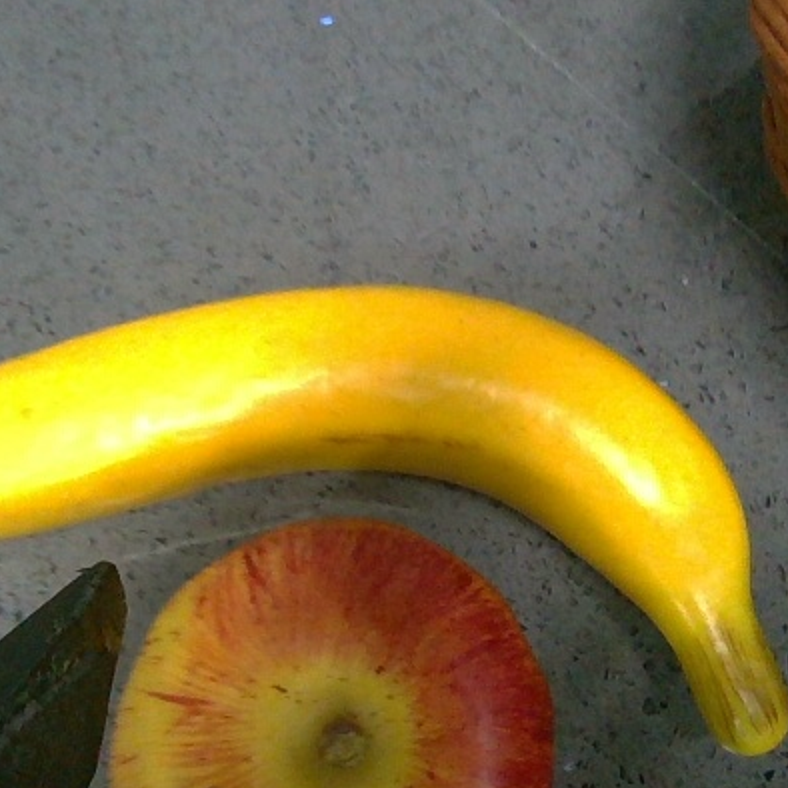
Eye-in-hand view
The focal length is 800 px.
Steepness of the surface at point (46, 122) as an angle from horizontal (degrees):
0
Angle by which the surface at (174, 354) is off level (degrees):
7
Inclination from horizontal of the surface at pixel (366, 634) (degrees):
2
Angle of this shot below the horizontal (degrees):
64
